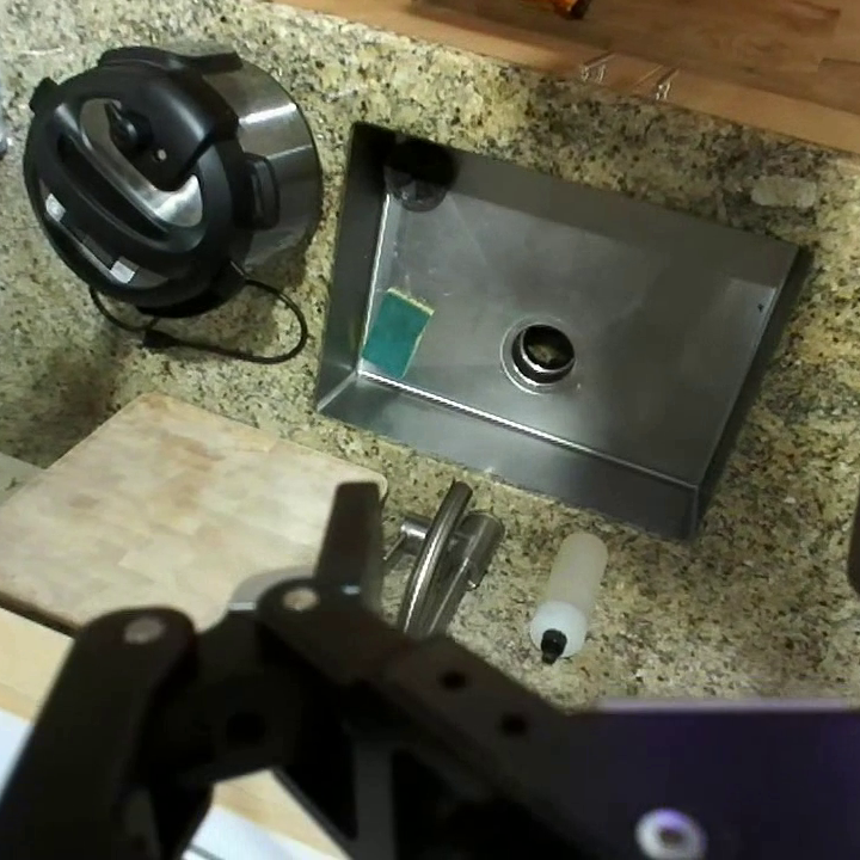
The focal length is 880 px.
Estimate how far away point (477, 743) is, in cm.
8.3
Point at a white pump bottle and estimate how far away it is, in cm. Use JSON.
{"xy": [575, 581], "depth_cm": 103.1}
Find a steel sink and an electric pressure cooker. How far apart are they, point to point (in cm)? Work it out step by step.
Steel sink: pixel (669, 333), depth ≈ 110.9 cm
Electric pressure cooker: pixel (169, 180), depth ≈ 79.0 cm
Difference across the image ≈ 53.7 cm
Depth difference = 110.9 - 79.0 = 31.9 cm
Straight-line distance = √(difference across the image² + depth difference²) = √(53.7² + 31.9²) = 62.5 cm
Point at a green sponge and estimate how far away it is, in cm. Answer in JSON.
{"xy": [399, 333], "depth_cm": 122.0}
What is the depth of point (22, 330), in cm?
124.7
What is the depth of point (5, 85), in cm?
107.4
